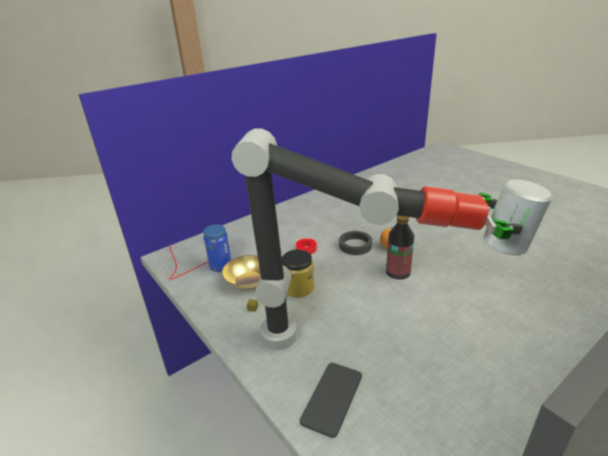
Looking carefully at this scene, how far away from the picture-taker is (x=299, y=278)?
1023 mm

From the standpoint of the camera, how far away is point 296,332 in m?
0.934

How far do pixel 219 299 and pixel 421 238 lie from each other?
62.9 cm

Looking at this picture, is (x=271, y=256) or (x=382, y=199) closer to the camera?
(x=382, y=199)

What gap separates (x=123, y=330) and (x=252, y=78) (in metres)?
1.242

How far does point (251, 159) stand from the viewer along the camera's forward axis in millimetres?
692

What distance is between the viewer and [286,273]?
0.871 m

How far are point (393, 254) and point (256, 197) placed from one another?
47.4 cm

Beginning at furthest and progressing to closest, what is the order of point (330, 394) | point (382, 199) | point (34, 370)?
point (34, 370) → point (330, 394) → point (382, 199)

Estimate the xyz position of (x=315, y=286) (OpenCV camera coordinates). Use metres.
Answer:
(0.031, 0.155, 1.095)

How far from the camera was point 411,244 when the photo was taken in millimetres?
1056

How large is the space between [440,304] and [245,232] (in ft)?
2.119

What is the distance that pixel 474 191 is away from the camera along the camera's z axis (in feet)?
5.006

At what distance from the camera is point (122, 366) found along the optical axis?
1.680 meters

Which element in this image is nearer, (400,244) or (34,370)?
(400,244)

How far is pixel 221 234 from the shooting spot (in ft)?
3.656

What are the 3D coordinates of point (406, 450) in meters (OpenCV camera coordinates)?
(0.175, 0.378, 0.708)
